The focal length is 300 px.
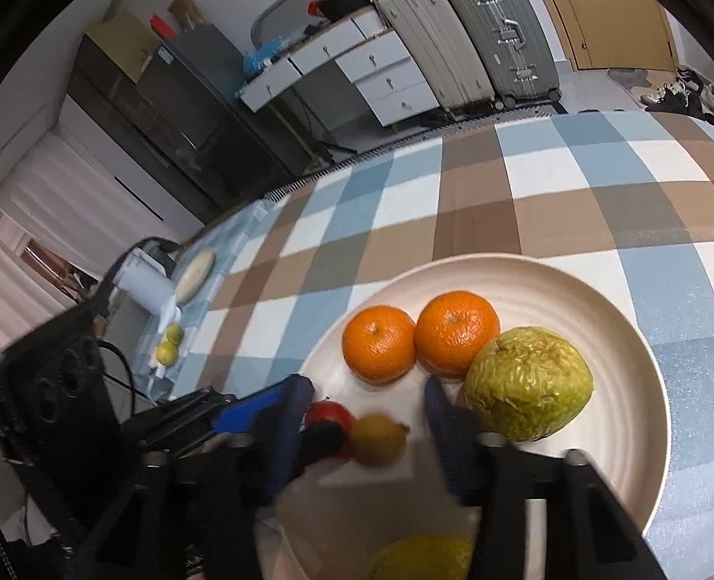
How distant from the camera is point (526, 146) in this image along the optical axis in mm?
237

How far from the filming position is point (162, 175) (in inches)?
97.10

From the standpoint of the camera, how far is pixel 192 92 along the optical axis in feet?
5.08

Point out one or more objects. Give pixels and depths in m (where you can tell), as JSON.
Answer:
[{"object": "cream plate", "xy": [608, 305], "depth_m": 0.100}, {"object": "small blurred yellow fruit", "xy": [380, 439], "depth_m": 0.135}, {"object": "wrinkled green fruit", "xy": [528, 383], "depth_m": 0.088}, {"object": "red tomato", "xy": [334, 412]}, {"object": "white jug", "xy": [145, 281], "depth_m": 0.886}]

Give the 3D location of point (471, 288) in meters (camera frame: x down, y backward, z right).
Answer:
(-0.001, -0.167, 0.067)

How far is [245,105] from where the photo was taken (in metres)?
1.73

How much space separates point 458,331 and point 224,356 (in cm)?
26.8

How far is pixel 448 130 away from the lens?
1456mm

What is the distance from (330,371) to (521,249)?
152 mm

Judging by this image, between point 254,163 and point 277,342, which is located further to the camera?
point 254,163

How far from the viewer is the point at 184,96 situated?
158.5cm

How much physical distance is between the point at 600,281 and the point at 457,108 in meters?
1.78

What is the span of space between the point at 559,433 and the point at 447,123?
183.9 centimetres

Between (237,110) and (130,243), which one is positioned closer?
(237,110)

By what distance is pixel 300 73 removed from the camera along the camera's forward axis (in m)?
1.43

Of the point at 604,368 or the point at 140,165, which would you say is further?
the point at 140,165

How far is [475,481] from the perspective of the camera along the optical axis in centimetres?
5.9

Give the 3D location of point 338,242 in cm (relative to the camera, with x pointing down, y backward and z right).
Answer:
(-4.9, -30.5, -1.9)
